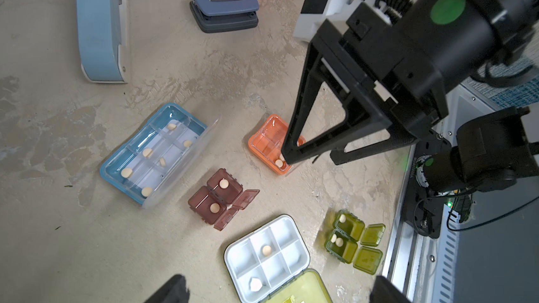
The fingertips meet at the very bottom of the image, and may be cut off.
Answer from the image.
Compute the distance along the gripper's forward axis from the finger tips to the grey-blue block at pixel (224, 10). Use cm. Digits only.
33.5
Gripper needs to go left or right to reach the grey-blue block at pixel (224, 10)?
left
